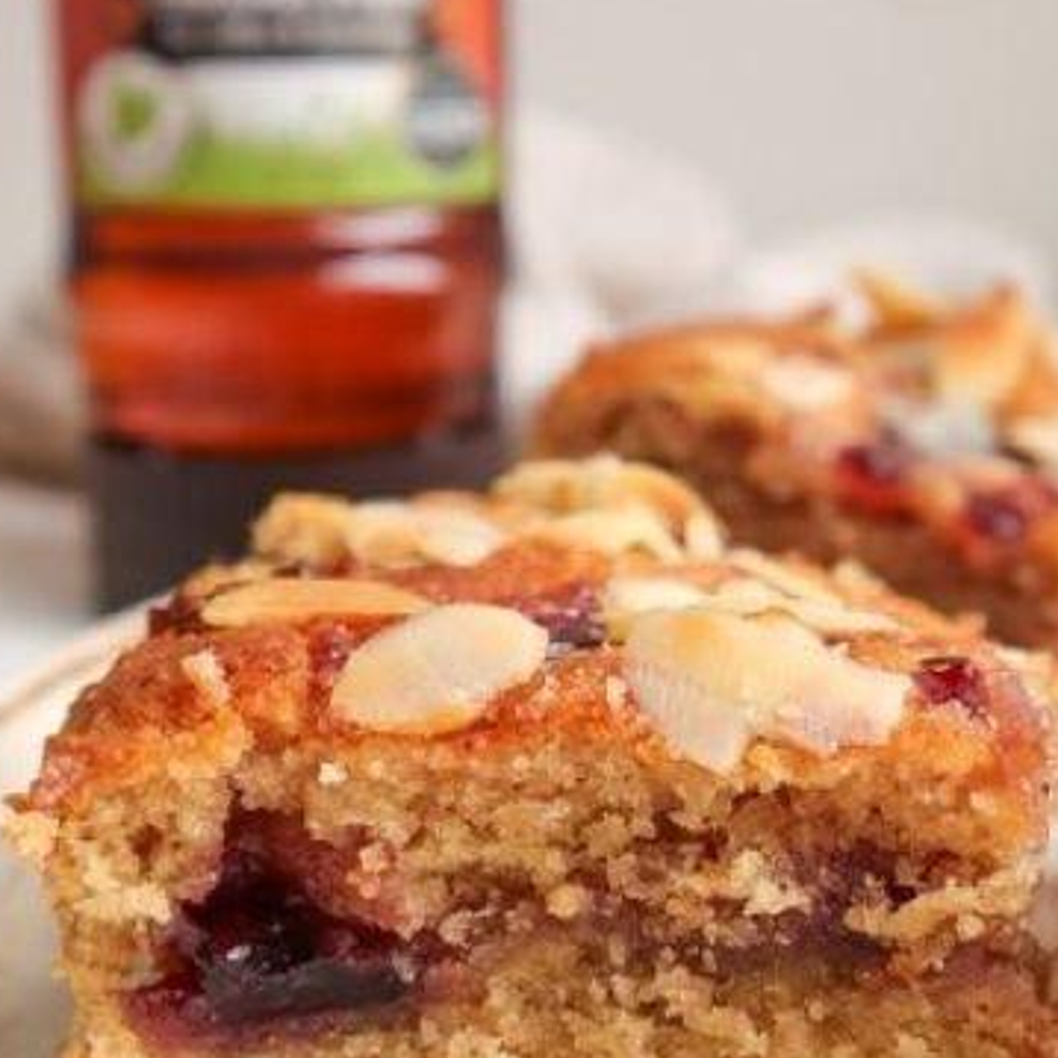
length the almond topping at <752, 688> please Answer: Roughly 16 mm
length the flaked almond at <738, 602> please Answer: Roughly 18 mm
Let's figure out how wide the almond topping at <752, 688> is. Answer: Roughly 9 mm
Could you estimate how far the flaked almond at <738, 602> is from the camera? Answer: Roughly 280 mm
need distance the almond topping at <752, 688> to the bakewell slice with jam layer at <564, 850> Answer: Roughly 15 mm
